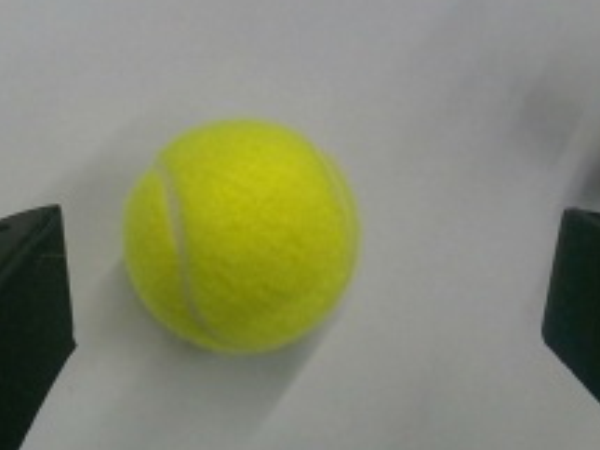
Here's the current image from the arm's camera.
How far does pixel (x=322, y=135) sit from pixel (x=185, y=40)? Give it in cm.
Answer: 6.8cm.
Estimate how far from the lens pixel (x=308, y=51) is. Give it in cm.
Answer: 27.0cm.
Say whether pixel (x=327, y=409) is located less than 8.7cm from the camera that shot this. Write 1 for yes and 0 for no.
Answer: 0
